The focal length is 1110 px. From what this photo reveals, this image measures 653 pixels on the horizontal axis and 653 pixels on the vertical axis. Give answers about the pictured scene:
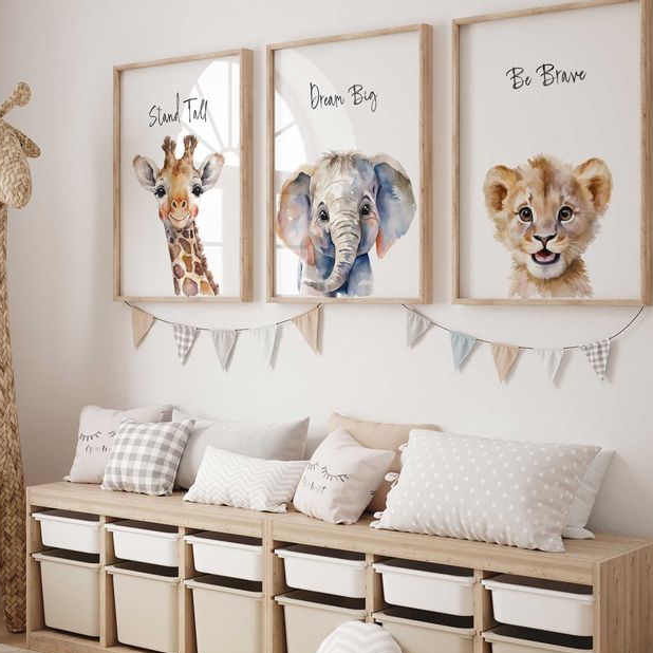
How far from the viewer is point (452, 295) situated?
3.21m

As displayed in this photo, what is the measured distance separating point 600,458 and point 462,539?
1.48 ft

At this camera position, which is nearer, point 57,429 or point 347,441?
point 347,441

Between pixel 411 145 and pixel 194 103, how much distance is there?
0.87 meters

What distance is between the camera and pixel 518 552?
2695 millimetres

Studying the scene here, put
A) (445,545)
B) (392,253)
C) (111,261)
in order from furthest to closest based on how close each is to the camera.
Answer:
(111,261)
(392,253)
(445,545)

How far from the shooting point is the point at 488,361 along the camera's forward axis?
317 cm

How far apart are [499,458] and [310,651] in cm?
79

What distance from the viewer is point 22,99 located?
3761mm

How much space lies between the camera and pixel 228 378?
3.72m

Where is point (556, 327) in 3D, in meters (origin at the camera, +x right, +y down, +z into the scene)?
(0.64, 0.00, 3.05)

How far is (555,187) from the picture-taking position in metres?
3.04

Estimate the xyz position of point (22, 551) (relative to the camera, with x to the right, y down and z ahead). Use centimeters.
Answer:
(-105, 78, 385)

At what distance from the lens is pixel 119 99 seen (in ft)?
12.9

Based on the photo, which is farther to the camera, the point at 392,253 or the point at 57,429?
the point at 57,429

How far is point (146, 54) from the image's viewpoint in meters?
3.90

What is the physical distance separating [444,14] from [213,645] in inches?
77.5

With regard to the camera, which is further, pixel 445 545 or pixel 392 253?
pixel 392 253

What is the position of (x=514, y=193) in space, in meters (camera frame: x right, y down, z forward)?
(0.53, -0.37, 3.11)

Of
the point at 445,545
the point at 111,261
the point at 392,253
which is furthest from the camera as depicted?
the point at 111,261

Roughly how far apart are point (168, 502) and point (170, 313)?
756 mm

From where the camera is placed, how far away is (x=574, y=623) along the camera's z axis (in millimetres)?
2608

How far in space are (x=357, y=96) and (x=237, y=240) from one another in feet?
2.06
